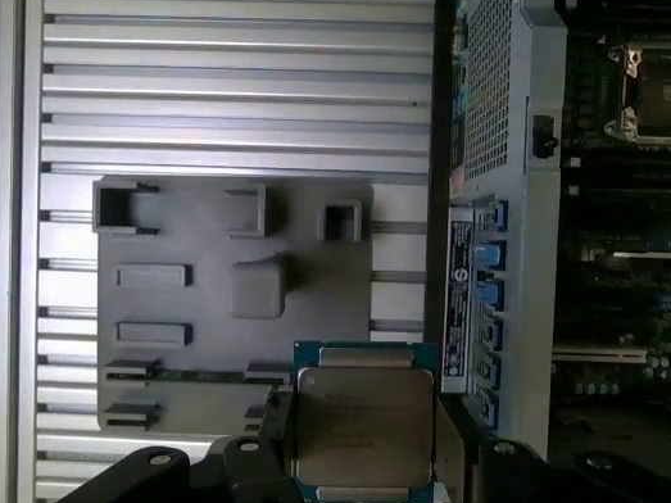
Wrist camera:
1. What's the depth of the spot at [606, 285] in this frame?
~38.7 centimetres.
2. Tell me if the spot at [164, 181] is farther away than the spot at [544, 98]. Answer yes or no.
Yes.
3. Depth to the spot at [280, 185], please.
~40.2 centimetres.
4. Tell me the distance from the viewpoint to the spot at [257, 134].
~40.5 centimetres.
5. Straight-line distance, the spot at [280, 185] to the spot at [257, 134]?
~4.6 centimetres.
